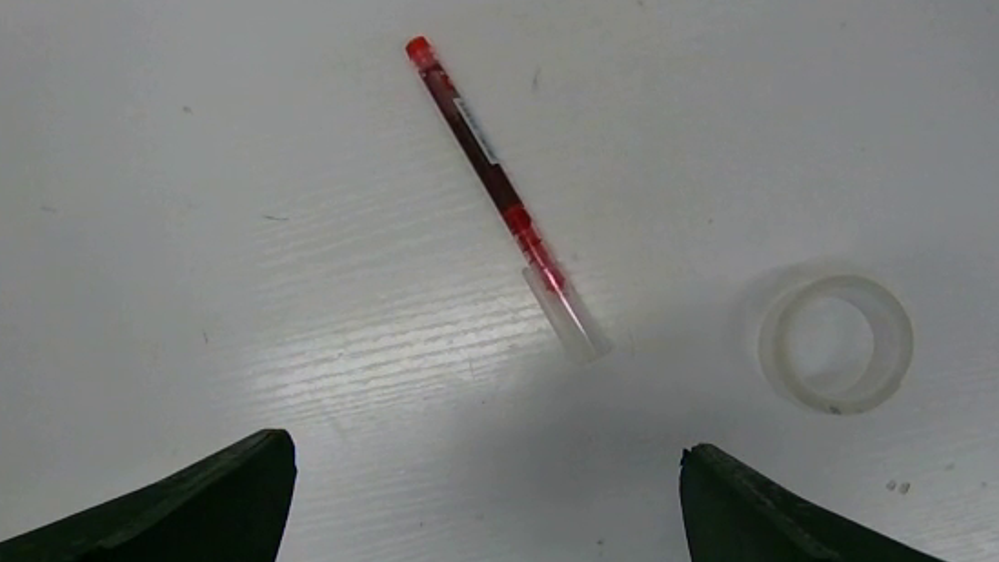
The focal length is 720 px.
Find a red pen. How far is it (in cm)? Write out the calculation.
Pixel: (550, 284)
Edges: (408, 44), (594, 359)
Span in the image = sqrt((594 - 408)^2 + (359 - 44)^2) = 366 px
True span ≈ 14.2 cm
Distance from the camera = focal length * true span / span in the image = 720 * 14.2 / 366 = 27.9 cm
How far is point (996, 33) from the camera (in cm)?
26.9
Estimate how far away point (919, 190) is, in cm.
27.2
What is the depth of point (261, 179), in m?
0.285
